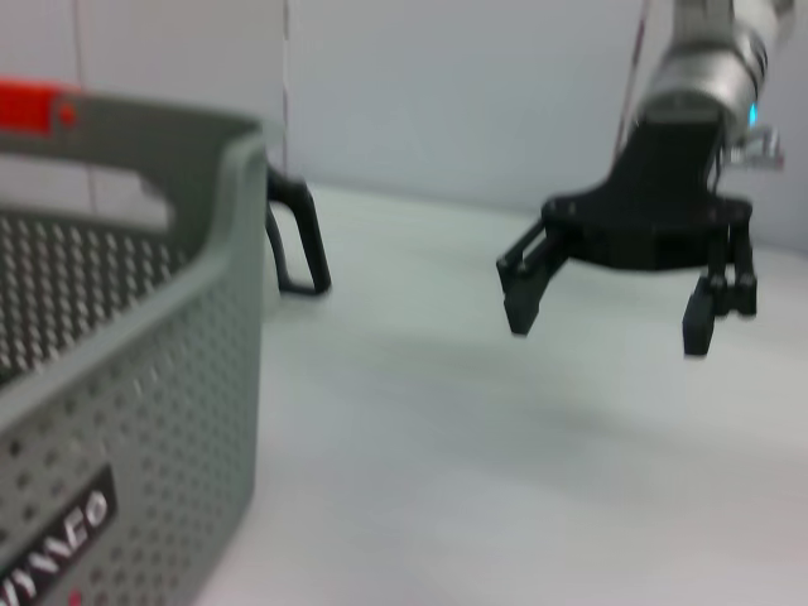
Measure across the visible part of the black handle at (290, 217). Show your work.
Actual span ≈ 9.4 cm
Edges: (281, 175), (307, 295)
Span in pixels = √((307 − 281)² + (295 − 175)²) = 123 px
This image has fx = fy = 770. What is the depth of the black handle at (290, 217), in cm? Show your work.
Depth = focal length × actual span ÷ span in pixels = 770 × 9.4 ÷ 123 = 58.8 cm
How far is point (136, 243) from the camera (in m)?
0.384
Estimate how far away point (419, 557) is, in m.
0.361
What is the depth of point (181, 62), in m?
0.781
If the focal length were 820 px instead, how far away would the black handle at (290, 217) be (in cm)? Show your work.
Depth = focal length × actual span ÷ span in pixels = 820 × 9.4 ÷ 123 = 62.7 cm
